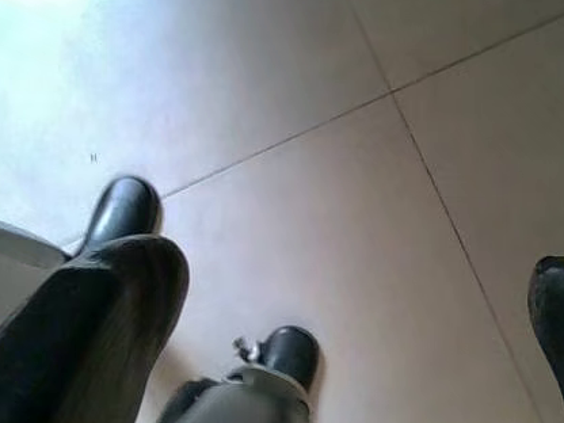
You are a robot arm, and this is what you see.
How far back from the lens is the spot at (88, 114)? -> around 26 in
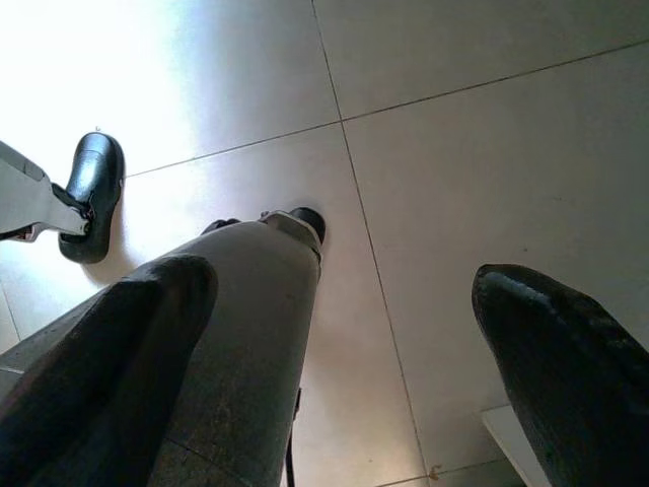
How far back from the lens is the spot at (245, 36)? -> around 22 in
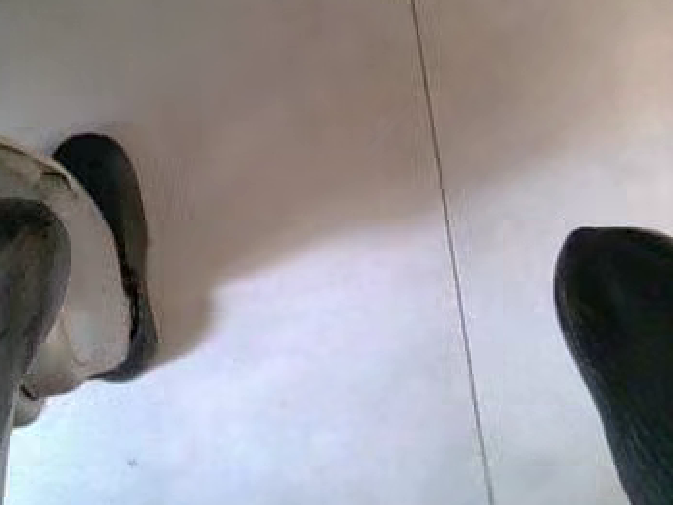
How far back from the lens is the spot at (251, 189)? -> around 24 in
